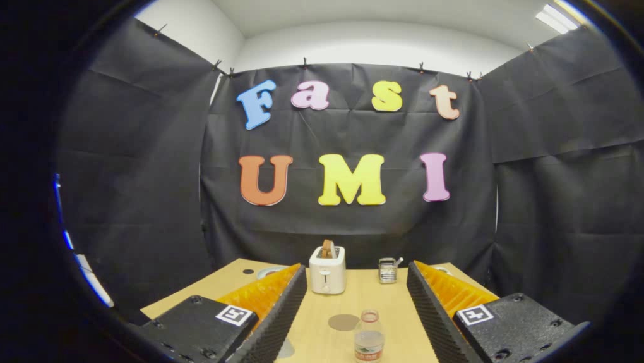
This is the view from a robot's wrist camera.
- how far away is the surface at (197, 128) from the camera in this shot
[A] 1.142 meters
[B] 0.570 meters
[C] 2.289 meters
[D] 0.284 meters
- [A]
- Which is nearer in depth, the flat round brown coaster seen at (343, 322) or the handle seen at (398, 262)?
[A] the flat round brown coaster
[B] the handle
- [A]
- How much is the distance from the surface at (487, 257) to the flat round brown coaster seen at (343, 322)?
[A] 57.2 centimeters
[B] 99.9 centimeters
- [B]
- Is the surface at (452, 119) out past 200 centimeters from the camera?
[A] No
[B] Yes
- [A]
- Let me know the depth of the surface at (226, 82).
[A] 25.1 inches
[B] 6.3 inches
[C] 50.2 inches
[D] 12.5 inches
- [C]
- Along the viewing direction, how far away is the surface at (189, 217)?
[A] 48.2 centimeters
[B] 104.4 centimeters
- [B]
